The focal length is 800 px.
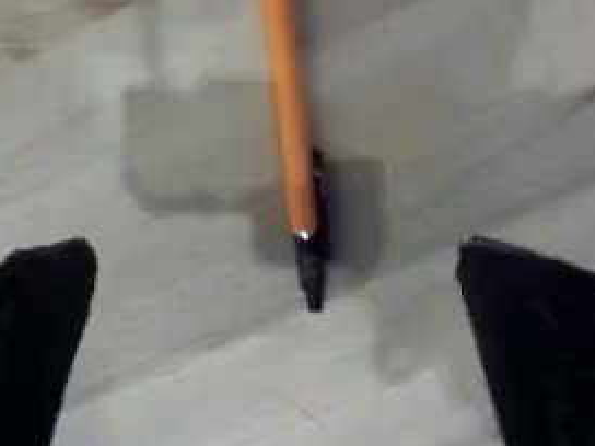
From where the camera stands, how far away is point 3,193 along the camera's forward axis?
1.023 ft

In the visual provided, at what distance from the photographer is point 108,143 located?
1.000 feet

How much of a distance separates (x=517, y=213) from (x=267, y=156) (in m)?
0.10

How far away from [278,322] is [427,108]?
0.341 feet

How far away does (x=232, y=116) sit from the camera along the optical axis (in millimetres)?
301

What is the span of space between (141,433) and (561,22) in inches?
9.26

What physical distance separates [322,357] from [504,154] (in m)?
0.11

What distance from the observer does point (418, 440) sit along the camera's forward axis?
1.117ft

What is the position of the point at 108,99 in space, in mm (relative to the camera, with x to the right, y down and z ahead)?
(-72, -47, 300)

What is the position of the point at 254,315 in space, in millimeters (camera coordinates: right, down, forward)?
(-18, 38, 325)

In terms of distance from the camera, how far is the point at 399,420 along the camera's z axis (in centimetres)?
33.8

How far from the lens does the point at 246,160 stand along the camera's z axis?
306 millimetres

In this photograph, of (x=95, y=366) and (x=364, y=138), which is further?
(x=95, y=366)

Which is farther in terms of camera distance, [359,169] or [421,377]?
[421,377]

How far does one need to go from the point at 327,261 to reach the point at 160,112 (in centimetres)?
8.6

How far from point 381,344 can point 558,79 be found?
0.405ft

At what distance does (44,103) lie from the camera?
0.987 feet

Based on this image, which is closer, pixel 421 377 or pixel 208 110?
pixel 208 110

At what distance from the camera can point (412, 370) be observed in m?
0.33

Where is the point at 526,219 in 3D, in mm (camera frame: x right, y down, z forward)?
(88, -1, 311)

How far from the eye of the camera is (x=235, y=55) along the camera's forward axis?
0.29 metres
